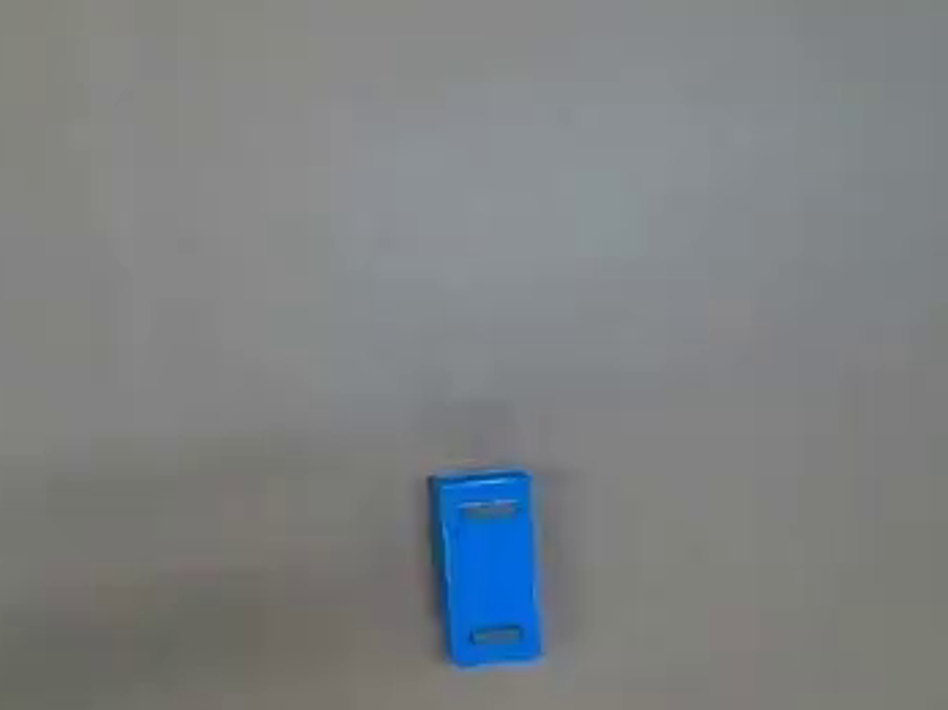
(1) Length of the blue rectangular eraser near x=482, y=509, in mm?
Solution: Around 110mm long.
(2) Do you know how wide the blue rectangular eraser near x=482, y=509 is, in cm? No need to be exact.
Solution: Close to 5cm.
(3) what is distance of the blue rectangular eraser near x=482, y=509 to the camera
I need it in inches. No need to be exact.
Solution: About 23in.
